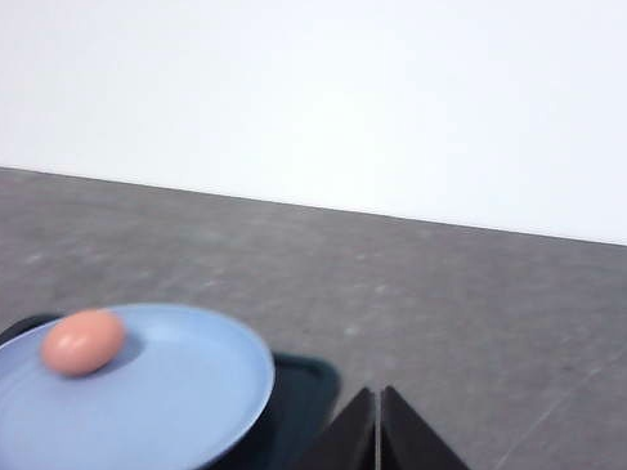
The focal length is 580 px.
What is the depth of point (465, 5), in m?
0.639
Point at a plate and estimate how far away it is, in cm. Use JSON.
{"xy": [120, 433], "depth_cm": 37.8}
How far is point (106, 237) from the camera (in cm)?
63.4
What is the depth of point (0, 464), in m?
0.345
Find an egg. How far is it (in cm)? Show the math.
Pixel: (85, 340)
Edge pixels: (69, 315), (96, 368)
Size in pixels = √((96 - 69)² + (368 - 315)²) = 59 px
True size ≈ 4.2 cm
Distance = focal length × true size / size in pixels = 580 × 4.2 / 59 = 41.3 cm
